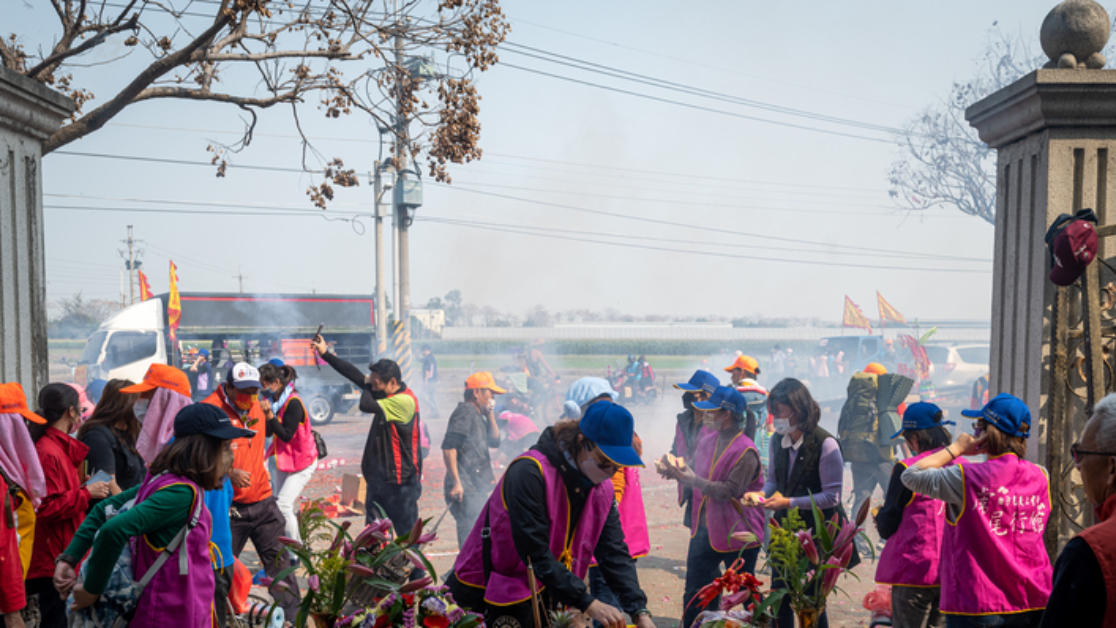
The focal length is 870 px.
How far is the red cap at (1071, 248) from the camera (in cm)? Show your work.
Edge pixels: (1077, 219), (1069, 285)
True span ≈ 35.0 cm
Apparent span = √((1077 - 1069)² + (285 - 219)²) = 66 px
Depth = focal length × true span / apparent span = 870 × 35.0 / 66 = 461.4 cm
